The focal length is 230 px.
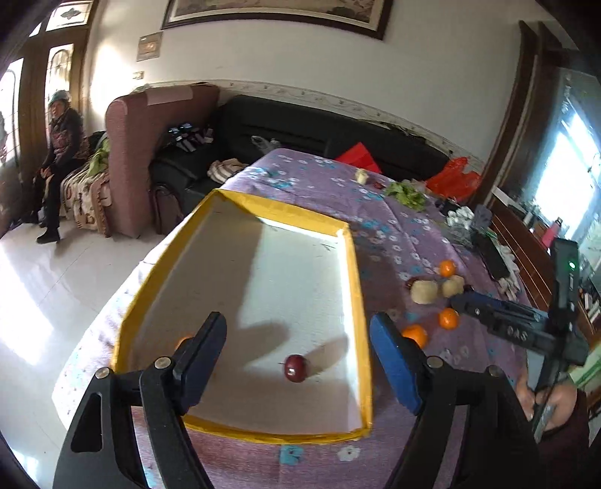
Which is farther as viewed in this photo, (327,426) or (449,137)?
(449,137)

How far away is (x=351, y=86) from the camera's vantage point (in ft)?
4.47

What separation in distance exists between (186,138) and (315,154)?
2.761 ft

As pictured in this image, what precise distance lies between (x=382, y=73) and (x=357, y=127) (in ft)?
1.77

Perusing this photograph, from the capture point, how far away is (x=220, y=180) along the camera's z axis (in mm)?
1155

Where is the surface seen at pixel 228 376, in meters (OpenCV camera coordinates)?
(-0.067, 0.116, 0.190)

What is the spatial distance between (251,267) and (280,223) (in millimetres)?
109

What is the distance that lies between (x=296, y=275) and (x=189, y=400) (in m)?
0.25

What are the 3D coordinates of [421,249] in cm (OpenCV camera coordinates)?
(26.3, -0.9, 45.0)

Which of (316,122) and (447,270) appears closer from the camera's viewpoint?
(447,270)

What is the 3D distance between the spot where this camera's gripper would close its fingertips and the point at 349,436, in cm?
11.8

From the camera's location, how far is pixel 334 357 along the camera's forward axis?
234 millimetres

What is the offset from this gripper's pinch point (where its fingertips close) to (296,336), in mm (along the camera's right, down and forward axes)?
(-3, 57, 114)

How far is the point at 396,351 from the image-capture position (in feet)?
0.28

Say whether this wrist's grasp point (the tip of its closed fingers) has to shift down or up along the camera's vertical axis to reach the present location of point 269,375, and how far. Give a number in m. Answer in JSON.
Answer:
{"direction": "down", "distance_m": 0.085}

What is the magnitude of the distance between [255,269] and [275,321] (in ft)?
0.26

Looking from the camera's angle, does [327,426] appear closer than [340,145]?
Yes

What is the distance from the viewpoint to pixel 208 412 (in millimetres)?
157

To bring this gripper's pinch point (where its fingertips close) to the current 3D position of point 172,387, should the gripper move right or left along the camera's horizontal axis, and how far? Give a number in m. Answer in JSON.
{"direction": "left", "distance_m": 0.046}

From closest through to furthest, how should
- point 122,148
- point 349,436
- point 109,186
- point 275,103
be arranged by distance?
point 349,436 → point 122,148 → point 109,186 → point 275,103

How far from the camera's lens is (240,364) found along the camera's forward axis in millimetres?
203

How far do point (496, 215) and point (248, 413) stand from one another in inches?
68.32

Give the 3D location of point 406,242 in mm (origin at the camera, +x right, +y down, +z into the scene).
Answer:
(226, -23, 449)

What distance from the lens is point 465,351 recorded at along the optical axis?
0.883 feet

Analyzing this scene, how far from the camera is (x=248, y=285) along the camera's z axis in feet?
0.92

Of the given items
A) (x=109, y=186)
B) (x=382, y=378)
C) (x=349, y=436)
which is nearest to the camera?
(x=349, y=436)

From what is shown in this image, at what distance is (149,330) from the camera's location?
191mm
